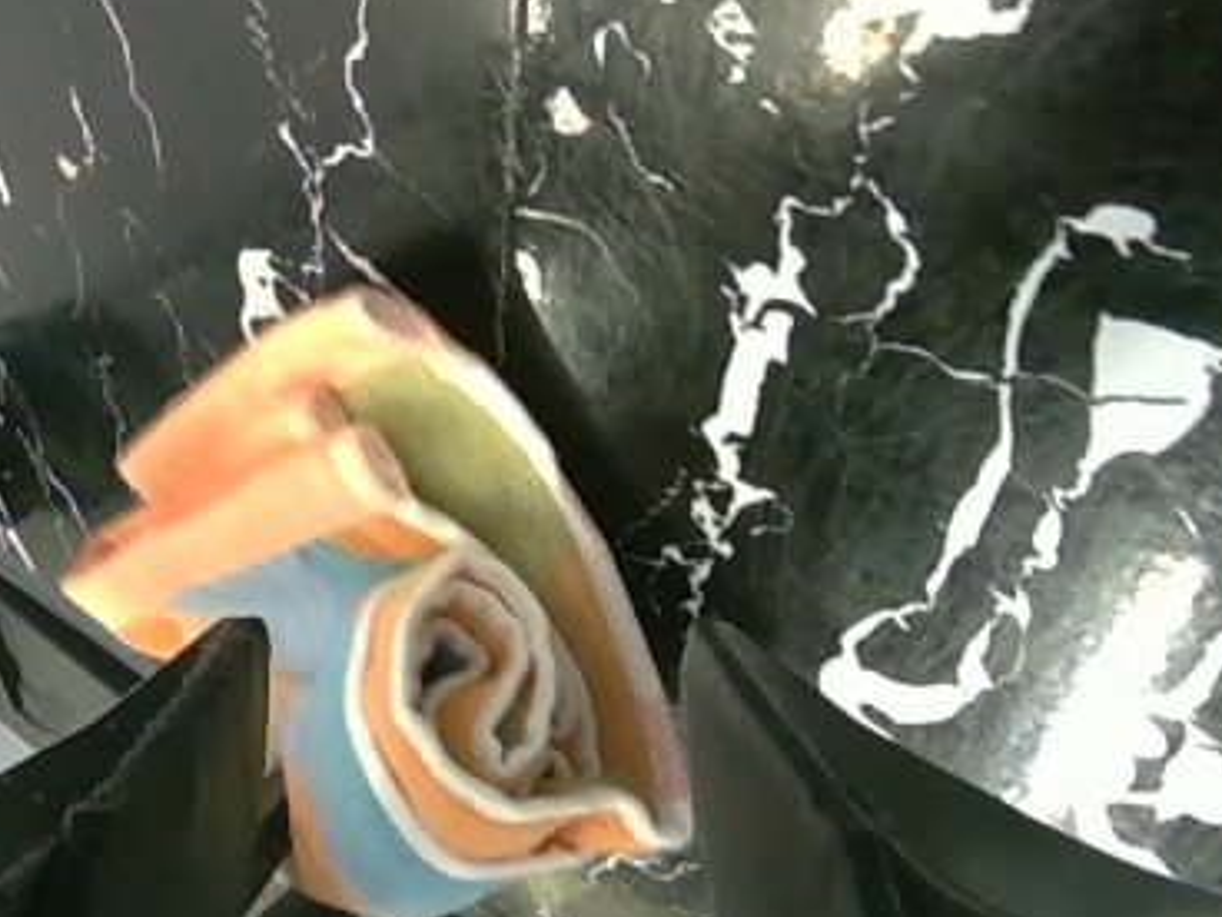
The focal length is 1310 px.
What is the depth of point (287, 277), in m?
0.24
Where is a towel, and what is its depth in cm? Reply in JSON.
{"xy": [353, 490], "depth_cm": 21.9}
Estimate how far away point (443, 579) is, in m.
0.22
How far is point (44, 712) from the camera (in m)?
0.54
